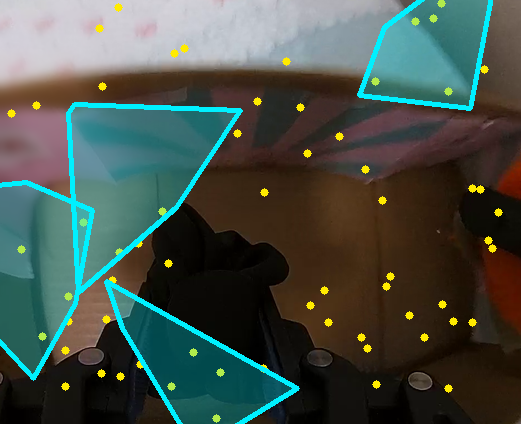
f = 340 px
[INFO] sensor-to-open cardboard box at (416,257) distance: 22.2 centimeters.
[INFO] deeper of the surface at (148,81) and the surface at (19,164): The surface at (19,164).
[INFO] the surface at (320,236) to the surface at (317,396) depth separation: 13.4 centimeters.
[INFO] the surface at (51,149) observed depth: 12.2 centimeters.
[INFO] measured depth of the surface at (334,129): 14.6 centimeters.
